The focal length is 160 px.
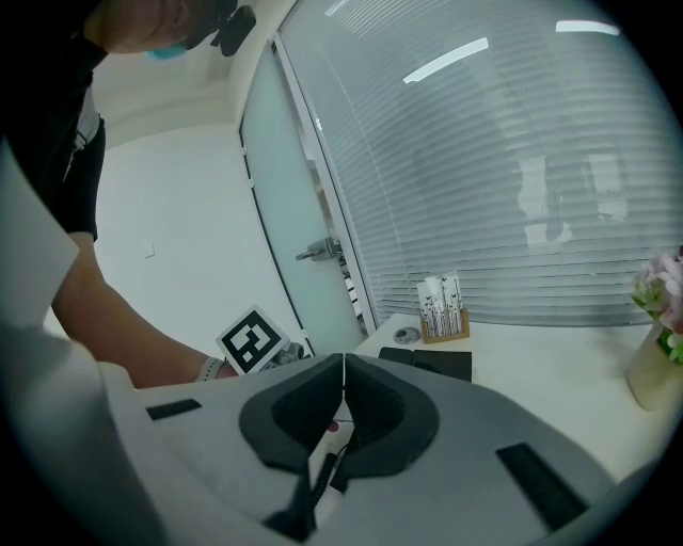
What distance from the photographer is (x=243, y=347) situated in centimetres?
14.8

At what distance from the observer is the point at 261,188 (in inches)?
40.26

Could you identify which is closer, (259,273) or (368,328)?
(368,328)

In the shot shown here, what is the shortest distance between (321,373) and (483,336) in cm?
37.0

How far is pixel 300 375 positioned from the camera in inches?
2.91

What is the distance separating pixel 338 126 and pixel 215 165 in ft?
4.313

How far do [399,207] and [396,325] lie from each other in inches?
12.61

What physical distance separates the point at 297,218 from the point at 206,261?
2.802 ft

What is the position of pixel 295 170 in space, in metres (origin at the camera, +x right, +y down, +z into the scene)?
(-0.206, -0.446, 0.620)

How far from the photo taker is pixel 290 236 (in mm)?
872

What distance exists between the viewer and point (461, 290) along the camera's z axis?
33.9 centimetres

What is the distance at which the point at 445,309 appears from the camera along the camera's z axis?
0.307 meters

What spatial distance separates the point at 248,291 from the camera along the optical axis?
3.833 ft

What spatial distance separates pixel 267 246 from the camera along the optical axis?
1283mm

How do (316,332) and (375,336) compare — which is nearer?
(375,336)

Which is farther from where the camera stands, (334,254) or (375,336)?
(334,254)

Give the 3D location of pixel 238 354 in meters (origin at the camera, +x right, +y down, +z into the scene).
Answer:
(-0.110, 0.088, 0.143)

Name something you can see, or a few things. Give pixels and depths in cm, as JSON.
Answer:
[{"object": "phone", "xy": [432, 364], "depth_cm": 16.7}]
